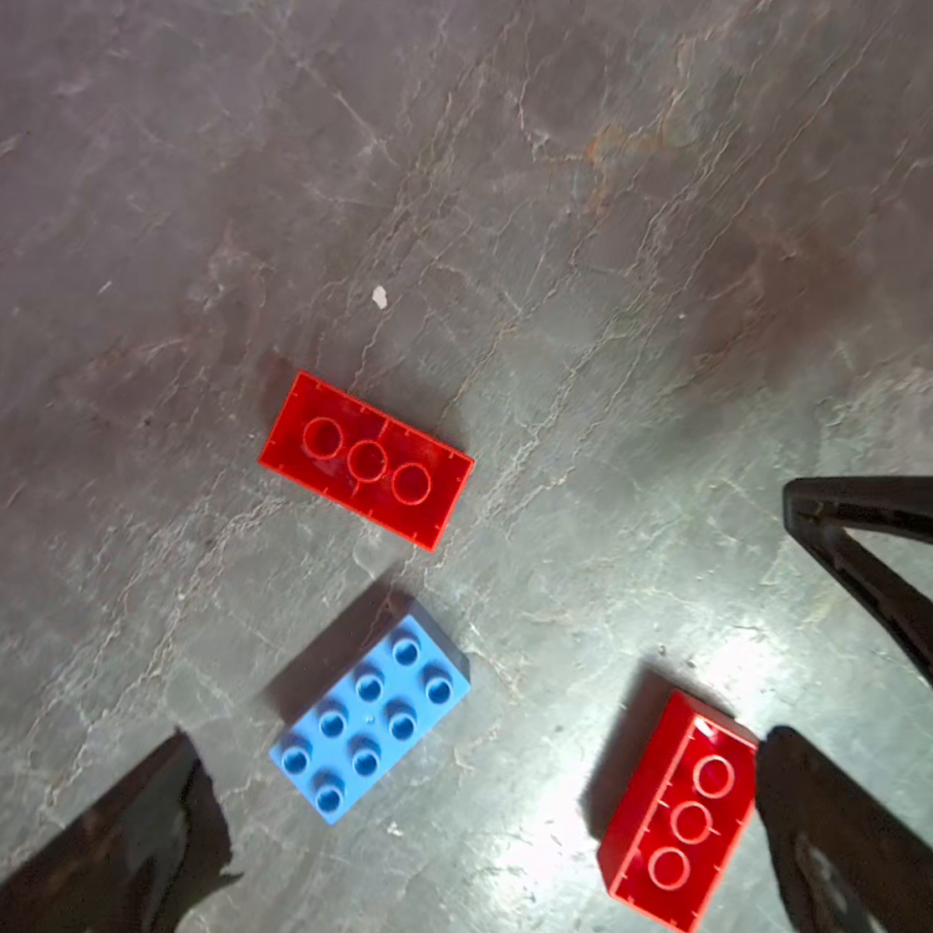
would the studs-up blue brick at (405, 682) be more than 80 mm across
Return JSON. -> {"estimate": false}
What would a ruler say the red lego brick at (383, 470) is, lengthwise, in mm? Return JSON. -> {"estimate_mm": 63}
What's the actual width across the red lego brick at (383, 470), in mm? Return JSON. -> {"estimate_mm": 31}
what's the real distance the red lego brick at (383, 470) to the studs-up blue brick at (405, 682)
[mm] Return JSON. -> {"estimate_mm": 67}
